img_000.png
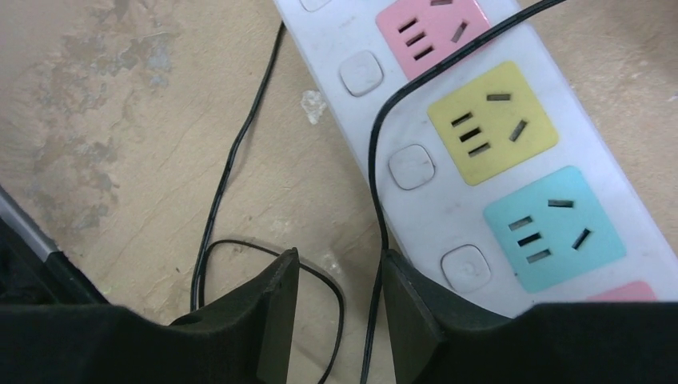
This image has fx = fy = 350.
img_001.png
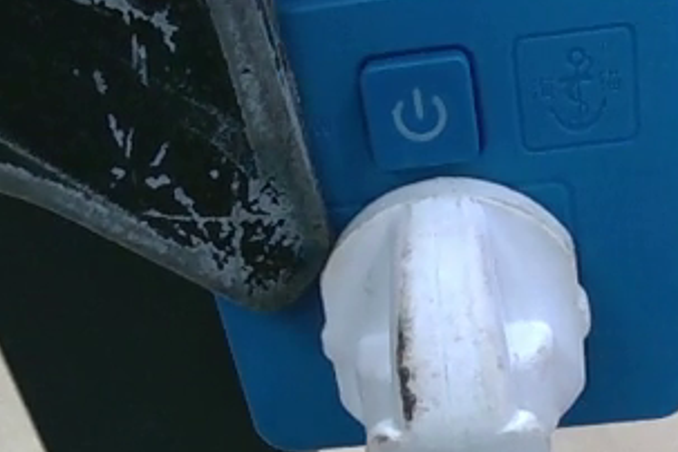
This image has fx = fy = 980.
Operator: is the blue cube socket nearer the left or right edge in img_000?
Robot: right
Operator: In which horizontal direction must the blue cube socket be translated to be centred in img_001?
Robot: left
